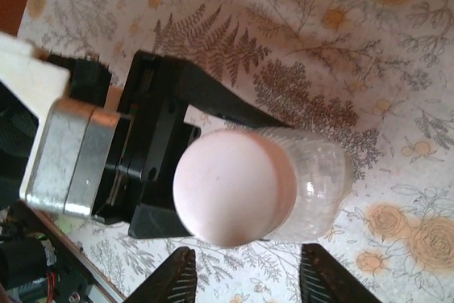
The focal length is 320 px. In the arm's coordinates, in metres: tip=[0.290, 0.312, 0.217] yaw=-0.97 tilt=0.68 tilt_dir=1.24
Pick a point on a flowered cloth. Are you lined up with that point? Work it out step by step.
Flowered cloth: pixel (401, 55)
Where the gripper would land if lowered straight down: (346, 200)
Offset right in the image ≈ 0.050 m
Offset up in the image ≈ 0.122 m
Image right, in the arm's axes = (cos(yaw), sin(yaw)) = (cos(-0.97), sin(-0.97)) = (0.565, -0.825)
Image up, in the arm's axes = (-sin(yaw), cos(yaw)) = (0.825, 0.565)
Move = offset right × image right + offset up × image up = 0.050 × (0.565, -0.825) + 0.122 × (0.825, 0.565) = (0.129, 0.028) m
Goal = tip + move = (0.290, 0.312) + (0.129, 0.028) = (0.419, 0.340) m
Length of the move = √(0.129² + 0.028²) = 0.132 m
Lined up (within 0.02 m)? 0.132 ≥ 0.02, so no
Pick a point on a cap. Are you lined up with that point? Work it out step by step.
Cap: pixel (233, 188)
Where the gripper would land if lowered straight down: (346, 200)
Offset right in the image ≈ -0.006 m
Offset up in the image ≈ 0.021 m
Image right, in the arm's axes = (cos(yaw), sin(yaw)) = (cos(-0.97), sin(-0.97)) = (0.565, -0.825)
Image up, in the arm's axes = (-sin(yaw), cos(yaw)) = (0.825, 0.565)
Move = offset right × image right + offset up × image up = -0.006 × (0.565, -0.825) + 0.021 × (0.825, 0.565) = (0.014, 0.017) m
Goal = tip + move = (0.290, 0.312) + (0.014, 0.017) = (0.304, 0.329) m
Length of the move = √(0.014² + 0.017²) = 0.022 m
Lined up (within 0.02 m)? 0.022 ≥ 0.02, so no
